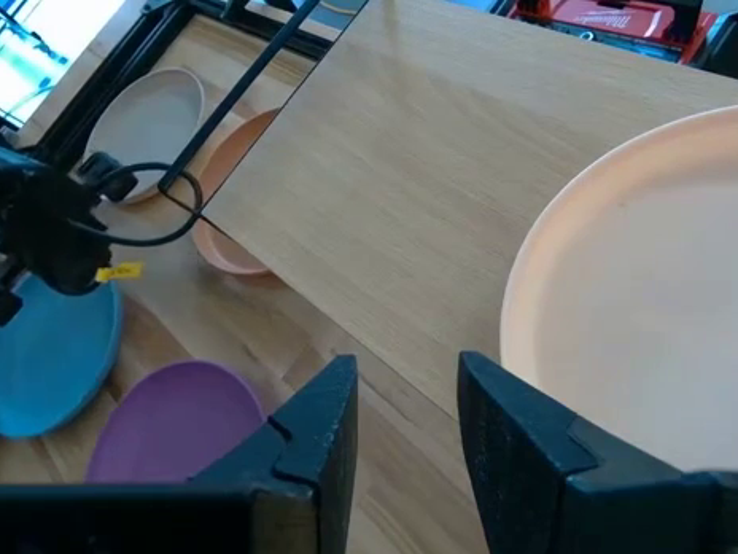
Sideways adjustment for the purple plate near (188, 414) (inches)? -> 6.5 inches to the left.
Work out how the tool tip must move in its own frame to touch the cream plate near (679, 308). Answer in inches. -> Go 4.6 inches to the right, 1.0 inches down and 3.7 inches forward.
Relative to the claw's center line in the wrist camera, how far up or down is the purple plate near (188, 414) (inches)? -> Target offset 8.5 inches down.
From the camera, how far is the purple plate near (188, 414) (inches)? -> Depth: 18.2 inches.
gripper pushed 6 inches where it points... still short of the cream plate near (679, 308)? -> no
